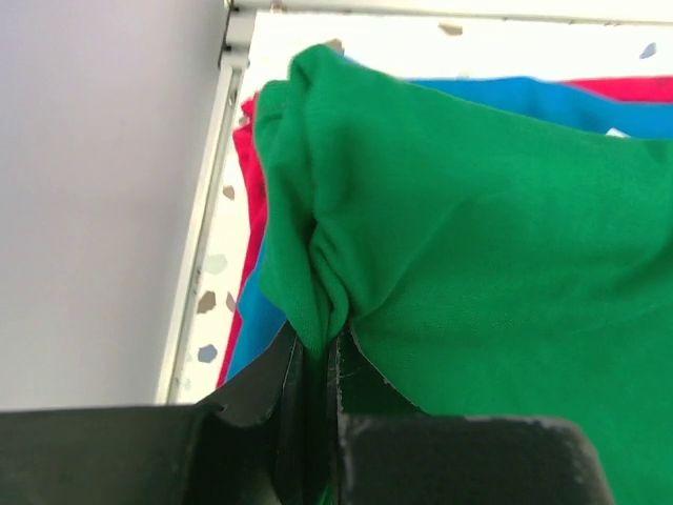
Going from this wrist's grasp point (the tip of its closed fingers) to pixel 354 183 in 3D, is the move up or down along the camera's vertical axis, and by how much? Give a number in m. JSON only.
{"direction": "up", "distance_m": 0.046}

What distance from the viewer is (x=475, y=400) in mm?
143

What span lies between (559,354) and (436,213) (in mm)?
73

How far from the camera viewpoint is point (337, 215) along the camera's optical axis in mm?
121

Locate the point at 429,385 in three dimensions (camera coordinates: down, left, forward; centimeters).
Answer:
(4.5, -3.0, 14.1)

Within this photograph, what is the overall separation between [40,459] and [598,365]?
0.562ft

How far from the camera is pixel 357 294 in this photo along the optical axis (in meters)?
0.122

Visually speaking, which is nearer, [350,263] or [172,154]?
[350,263]

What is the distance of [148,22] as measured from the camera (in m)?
0.251

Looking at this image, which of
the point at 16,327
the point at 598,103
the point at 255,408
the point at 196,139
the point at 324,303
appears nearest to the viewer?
the point at 255,408

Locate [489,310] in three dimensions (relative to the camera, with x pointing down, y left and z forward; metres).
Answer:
(0.019, -0.051, 0.143)

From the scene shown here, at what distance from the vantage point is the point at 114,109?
0.790 ft

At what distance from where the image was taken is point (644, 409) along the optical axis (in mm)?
149

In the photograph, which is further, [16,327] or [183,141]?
[183,141]

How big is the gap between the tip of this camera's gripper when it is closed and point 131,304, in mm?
196

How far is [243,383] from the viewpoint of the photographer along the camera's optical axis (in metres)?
0.083

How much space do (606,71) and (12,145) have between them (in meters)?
0.304

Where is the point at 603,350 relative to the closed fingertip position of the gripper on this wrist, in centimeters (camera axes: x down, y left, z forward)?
(1.1, -10.6, 0.4)

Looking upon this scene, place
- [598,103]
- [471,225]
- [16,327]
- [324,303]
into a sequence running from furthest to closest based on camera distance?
[16,327] > [598,103] > [471,225] > [324,303]

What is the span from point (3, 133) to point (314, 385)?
0.200m

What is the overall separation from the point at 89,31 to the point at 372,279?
213mm

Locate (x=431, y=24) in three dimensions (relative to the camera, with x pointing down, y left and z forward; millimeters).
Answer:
(-141, -54, 248)

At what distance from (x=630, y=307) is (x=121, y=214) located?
0.911ft

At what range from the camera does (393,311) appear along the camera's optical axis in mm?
137

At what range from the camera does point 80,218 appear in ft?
0.770

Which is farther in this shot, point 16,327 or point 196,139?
point 196,139

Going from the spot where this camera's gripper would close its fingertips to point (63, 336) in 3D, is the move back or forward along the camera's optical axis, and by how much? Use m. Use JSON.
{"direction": "forward", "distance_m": 0.093}
